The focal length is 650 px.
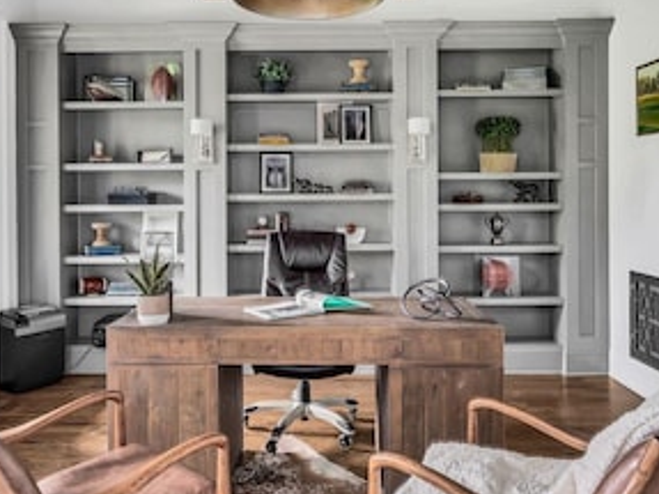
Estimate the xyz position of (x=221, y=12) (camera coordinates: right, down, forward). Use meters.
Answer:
(-0.81, -1.75, 4.74)

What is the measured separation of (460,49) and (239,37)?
1622 millimetres

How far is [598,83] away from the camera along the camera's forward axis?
4.57 meters

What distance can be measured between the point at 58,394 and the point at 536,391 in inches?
121

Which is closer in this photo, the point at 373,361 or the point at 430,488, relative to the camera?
the point at 430,488

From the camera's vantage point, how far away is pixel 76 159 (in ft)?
15.8

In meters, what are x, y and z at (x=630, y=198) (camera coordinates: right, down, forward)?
(1.94, -0.32, 4.33)

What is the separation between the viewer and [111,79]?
15.3 feet

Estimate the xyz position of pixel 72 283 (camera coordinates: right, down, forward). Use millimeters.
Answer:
(-1937, 269, 4817)

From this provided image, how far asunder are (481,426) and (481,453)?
420 millimetres

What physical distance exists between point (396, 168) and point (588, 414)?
1.98 metres

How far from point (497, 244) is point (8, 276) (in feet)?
11.2

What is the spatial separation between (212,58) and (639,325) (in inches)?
131

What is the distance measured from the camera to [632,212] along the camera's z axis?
4.31 metres

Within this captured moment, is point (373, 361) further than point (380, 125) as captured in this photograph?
No

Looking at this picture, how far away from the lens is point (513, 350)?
4721 mm

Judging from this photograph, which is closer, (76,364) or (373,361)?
(373,361)

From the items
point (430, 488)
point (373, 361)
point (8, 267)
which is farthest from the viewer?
point (8, 267)

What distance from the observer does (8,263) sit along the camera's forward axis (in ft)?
14.4

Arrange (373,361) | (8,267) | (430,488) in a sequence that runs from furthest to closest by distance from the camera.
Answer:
(8,267)
(373,361)
(430,488)

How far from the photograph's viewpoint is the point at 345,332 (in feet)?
8.32

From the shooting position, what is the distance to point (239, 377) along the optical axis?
9.93ft

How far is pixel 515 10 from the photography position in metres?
4.83
